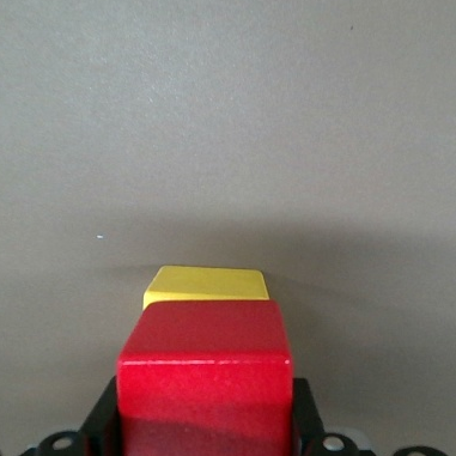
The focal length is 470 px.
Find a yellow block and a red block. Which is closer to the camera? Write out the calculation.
Yellow block: pixel (207, 284), depth ≈ 20.3 cm
Red block: pixel (205, 402), depth ≈ 13.5 cm
Compare the depths: 13.5 < 20.3
Answer: red block
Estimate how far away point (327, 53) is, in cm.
21.4
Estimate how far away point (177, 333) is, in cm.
15.0
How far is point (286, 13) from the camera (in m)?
0.212
